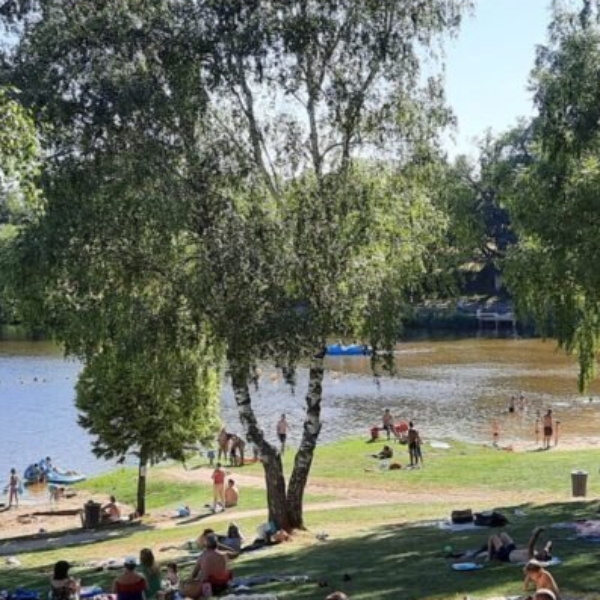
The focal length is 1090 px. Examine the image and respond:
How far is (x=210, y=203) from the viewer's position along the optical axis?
22.5 metres

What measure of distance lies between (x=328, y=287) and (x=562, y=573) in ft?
27.7

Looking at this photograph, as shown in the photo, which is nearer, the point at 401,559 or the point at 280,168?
the point at 401,559

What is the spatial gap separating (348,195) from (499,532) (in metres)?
8.30

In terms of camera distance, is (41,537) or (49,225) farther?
(41,537)

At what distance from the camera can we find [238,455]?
4291 cm

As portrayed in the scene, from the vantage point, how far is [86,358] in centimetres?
2454

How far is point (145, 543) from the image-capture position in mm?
27132

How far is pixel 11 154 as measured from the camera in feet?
45.3

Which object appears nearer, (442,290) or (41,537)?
(442,290)

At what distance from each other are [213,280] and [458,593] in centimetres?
882

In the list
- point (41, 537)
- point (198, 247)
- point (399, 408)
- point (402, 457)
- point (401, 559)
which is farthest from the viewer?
point (399, 408)

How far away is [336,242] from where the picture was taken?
22.7 m

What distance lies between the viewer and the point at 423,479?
115ft

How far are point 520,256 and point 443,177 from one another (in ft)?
8.93

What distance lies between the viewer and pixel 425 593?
1585 centimetres

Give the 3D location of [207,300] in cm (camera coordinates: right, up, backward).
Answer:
(-185, 0, -2191)

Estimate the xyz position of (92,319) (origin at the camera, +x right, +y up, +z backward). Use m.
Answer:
(-4.28, -0.41, -22.51)

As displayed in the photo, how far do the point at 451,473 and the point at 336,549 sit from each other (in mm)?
14533

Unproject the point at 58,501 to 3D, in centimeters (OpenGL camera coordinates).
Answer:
(-869, -722, -3890)

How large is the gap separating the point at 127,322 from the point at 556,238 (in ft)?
30.6

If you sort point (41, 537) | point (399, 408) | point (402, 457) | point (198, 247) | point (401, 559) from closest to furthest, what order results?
1. point (401, 559)
2. point (198, 247)
3. point (41, 537)
4. point (402, 457)
5. point (399, 408)

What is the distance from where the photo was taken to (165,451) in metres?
33.8
